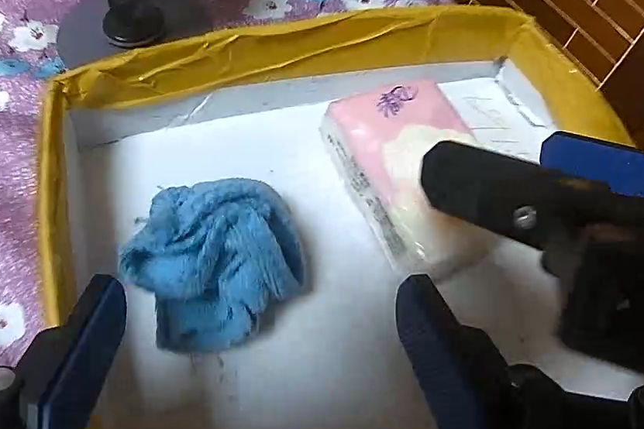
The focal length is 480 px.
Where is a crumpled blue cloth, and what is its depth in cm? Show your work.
Position in the image: (214, 257)
Edge pixels: (151, 294), (293, 219)
Span in pixels = sqrt((293 - 151)^2 + (294 - 219)^2) = 161 px
Actual span: about 5.0 cm
Depth = focal length * actual span / span in pixels = 480 * 5.0 / 161 = 14.9 cm
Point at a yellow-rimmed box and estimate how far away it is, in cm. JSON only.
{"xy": [287, 46], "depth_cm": 19.0}
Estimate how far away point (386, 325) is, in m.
0.16
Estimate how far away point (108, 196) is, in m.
0.18
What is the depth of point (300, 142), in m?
0.20
